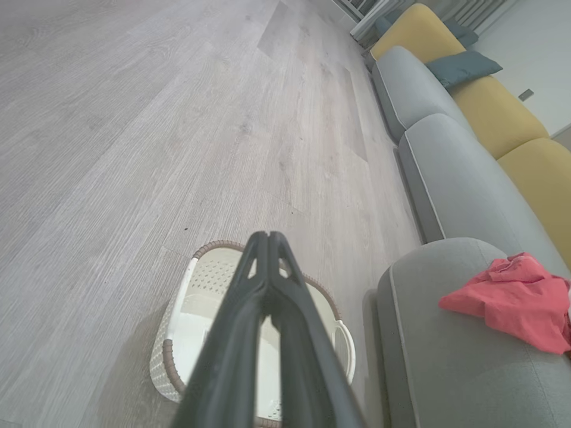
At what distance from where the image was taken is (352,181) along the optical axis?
1.248 meters

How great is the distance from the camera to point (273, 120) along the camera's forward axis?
43.78 inches

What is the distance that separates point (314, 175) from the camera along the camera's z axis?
108.0 cm

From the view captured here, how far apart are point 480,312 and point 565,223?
54.47 inches

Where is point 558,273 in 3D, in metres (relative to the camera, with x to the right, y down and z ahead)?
(0.989, 0.215, 1.044)

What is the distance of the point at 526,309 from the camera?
506 millimetres

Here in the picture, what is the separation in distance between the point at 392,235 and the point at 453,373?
0.684 meters

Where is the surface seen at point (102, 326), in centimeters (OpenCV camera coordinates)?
(-28.4, 17.5, 43.5)

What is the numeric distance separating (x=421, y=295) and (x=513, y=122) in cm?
190.4

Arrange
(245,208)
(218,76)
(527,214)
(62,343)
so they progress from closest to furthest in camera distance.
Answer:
(62,343)
(245,208)
(218,76)
(527,214)

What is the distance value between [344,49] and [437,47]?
0.845m

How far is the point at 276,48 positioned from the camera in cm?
158.1

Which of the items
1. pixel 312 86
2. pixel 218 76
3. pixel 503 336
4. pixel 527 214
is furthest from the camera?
pixel 312 86

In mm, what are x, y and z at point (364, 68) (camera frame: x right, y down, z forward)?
(756, -1411, 2753)

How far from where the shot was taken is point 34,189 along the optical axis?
1.547 ft

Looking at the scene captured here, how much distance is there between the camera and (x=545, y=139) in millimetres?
1791

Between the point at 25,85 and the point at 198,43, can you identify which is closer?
the point at 25,85

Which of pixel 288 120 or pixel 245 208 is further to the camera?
pixel 288 120

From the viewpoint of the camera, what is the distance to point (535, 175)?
168.1 cm

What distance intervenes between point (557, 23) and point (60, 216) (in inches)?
149.70

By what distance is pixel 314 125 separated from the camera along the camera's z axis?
4.362 feet

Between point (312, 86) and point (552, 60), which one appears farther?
point (552, 60)

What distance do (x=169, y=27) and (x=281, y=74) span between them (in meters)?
0.580
